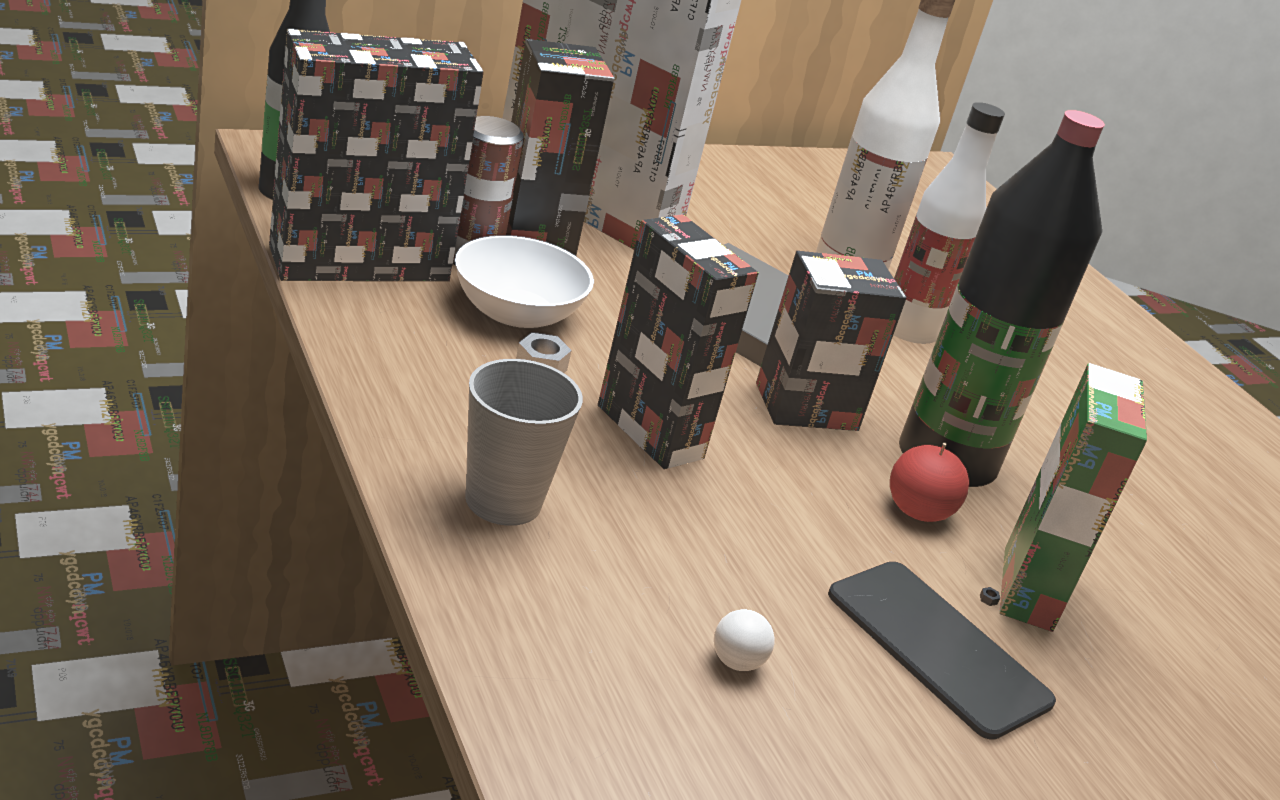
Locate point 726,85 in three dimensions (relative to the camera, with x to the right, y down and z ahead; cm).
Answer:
(10.3, -37.3, 170.8)

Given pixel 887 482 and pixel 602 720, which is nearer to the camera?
pixel 602 720

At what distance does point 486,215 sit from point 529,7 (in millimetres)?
252

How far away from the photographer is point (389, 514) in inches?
39.59

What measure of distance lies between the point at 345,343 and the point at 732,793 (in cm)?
51.7

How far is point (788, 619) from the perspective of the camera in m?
1.00

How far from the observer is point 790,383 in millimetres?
1190

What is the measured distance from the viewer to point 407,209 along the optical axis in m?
1.24

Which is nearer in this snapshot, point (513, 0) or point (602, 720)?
point (602, 720)

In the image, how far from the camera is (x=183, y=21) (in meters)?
3.74

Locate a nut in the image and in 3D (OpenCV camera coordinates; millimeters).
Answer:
[545,351], at (-80, -41, 1216)

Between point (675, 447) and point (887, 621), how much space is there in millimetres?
215

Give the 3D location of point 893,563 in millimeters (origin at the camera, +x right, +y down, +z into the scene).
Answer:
(188, 122, 1070)

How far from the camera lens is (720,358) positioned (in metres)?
1.09

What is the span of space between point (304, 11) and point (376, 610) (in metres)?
0.95

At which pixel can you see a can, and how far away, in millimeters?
(489,180), 1270 millimeters

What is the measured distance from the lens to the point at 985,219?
43.78 inches

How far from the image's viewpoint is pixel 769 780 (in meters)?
0.87

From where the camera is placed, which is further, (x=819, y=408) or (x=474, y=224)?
(x=474, y=224)
